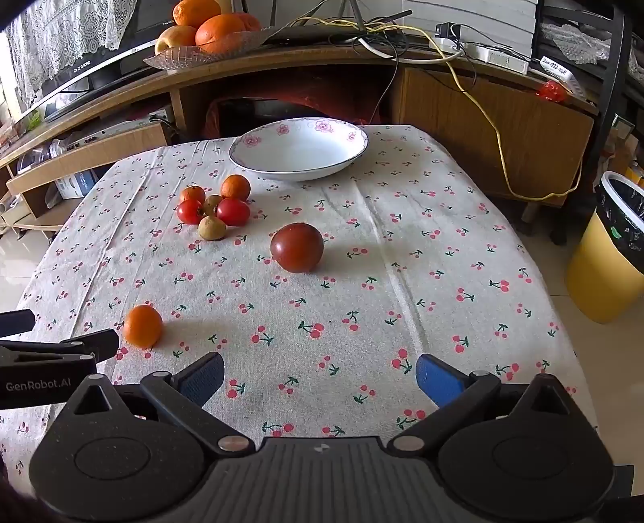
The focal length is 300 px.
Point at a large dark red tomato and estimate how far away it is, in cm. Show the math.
Location: (297, 248)
Edges: (270, 248), (323, 248)
Apparent size = 323 - 270 = 53 px
Real size ≈ 4.3 cm
Distance = focal length × real size / apparent size = 300 × 4.3 / 53 = 24.3 cm
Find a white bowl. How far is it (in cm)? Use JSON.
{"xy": [299, 148], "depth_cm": 40.3}
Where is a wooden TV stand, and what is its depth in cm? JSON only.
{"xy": [537, 141], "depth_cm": 42.5}
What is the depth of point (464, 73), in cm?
37.5
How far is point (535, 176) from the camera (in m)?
0.477
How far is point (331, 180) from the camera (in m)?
0.349
